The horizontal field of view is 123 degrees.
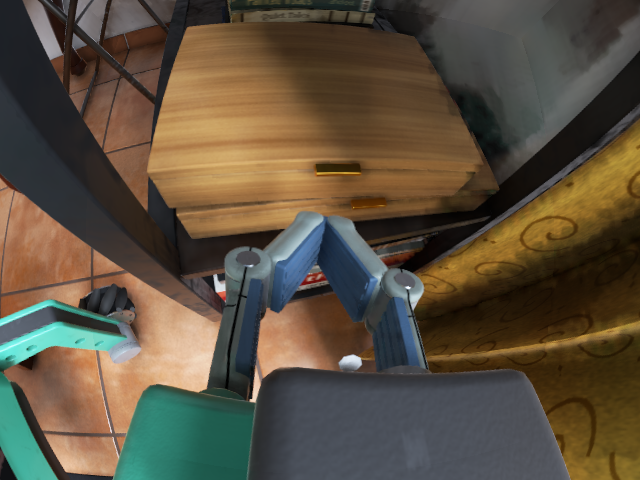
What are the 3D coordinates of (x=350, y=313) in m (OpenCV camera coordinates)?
(0.011, 0.027, 0.108)

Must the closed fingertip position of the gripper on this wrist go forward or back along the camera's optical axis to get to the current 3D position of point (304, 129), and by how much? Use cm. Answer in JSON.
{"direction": "forward", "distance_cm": 5.8}

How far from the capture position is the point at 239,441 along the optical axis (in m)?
0.03

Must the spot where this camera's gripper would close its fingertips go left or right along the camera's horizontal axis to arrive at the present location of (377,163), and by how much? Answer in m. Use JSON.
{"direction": "right", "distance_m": 0.037}

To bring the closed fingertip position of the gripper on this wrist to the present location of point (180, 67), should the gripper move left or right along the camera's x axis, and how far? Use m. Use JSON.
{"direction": "left", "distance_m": 0.113}

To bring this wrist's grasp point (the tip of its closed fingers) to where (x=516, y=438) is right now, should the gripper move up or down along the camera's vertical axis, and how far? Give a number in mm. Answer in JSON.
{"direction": "down", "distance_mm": 16}

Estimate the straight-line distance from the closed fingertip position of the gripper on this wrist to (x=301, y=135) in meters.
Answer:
0.09

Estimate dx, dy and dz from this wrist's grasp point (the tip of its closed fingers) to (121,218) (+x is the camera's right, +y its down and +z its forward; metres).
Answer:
(-0.102, -0.014, 0.002)

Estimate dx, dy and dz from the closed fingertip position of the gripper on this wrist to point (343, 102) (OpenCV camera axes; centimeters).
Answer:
(1.7, -10.2, 7.3)

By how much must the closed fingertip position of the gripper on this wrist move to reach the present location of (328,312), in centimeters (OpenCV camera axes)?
(1.5, 13.2, 41.5)

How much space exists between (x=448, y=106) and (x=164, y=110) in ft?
0.74

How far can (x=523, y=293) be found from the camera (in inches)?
10.13

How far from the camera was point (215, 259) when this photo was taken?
0.24 meters

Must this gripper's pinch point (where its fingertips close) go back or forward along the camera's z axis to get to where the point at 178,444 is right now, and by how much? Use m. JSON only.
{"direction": "back", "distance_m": 0.096}

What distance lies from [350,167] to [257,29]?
175 millimetres

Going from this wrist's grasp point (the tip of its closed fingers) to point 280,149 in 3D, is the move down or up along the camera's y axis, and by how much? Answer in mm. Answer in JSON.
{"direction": "up", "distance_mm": 58}

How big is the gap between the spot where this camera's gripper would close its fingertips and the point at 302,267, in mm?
17

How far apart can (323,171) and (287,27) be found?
17.2cm

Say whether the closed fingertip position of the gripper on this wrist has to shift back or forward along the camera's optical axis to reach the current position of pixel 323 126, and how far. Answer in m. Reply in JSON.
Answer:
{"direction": "forward", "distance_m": 0.061}

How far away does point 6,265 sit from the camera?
438 millimetres
